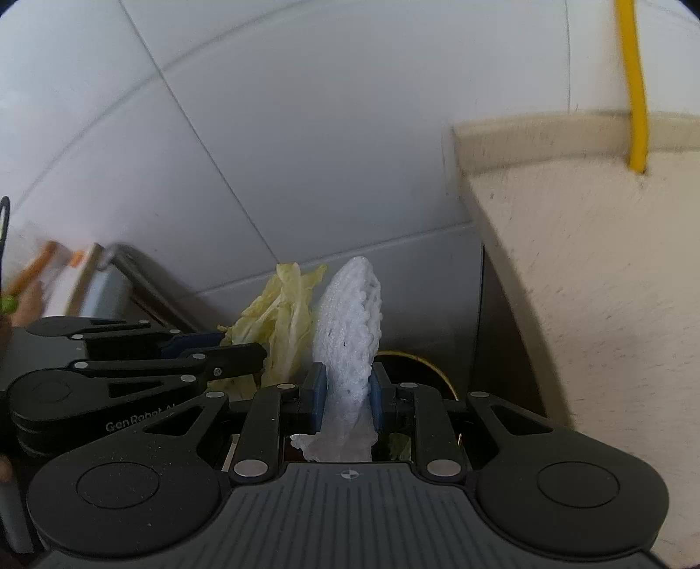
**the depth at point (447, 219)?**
roughly 12.5 inches

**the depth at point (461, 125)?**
roughly 9.2 inches

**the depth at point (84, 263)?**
roughly 11.0 inches

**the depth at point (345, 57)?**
roughly 7.5 inches

